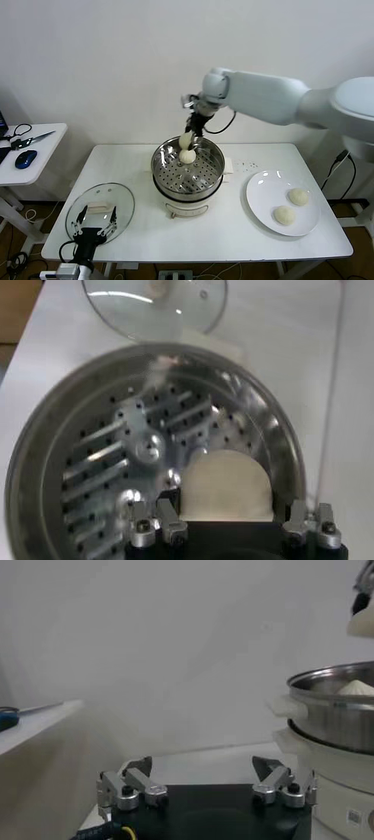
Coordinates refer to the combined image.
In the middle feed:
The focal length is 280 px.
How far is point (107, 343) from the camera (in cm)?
51.0
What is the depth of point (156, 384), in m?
0.36
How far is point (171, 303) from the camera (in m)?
0.55
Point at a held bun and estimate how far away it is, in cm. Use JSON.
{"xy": [226, 484], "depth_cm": 21.2}
